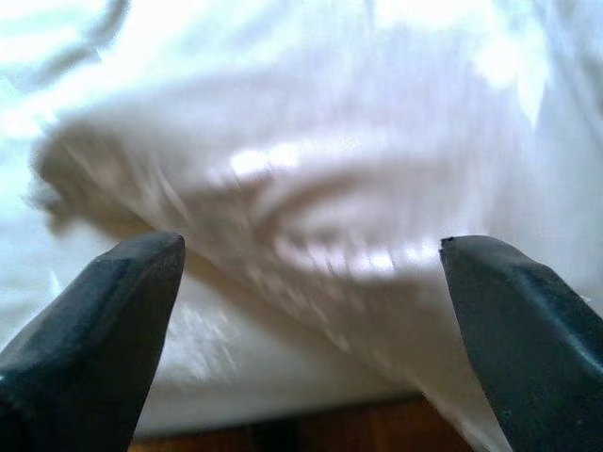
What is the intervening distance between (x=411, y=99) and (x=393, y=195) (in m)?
0.046

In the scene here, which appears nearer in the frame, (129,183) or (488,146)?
(488,146)

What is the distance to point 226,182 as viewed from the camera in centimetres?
19.2

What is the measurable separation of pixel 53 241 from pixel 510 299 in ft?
1.027

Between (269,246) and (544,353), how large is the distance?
139 mm

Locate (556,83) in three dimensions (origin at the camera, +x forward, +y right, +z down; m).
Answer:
(0.165, 0.107, -0.058)

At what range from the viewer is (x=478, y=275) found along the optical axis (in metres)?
0.084

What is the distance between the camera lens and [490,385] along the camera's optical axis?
8.1 centimetres

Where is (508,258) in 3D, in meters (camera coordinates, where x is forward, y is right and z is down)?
(0.079, 0.042, 0.007)

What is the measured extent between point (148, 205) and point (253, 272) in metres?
0.073

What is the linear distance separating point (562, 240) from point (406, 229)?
0.058m

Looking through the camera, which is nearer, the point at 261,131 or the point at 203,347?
the point at 261,131

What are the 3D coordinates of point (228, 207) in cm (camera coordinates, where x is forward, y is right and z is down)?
(19.4, -3.6, -0.7)

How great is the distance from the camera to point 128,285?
68 mm

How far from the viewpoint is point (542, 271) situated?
0.240 feet

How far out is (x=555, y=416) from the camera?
63 millimetres

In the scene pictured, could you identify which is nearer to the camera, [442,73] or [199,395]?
[442,73]

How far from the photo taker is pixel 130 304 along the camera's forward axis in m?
0.068

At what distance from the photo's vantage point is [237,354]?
11.18 inches

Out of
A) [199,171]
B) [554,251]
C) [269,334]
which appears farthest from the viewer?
[269,334]

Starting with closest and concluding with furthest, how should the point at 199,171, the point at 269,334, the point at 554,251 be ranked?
1. the point at 554,251
2. the point at 199,171
3. the point at 269,334

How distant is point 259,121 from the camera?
0.626 ft

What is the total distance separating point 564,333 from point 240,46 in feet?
0.643
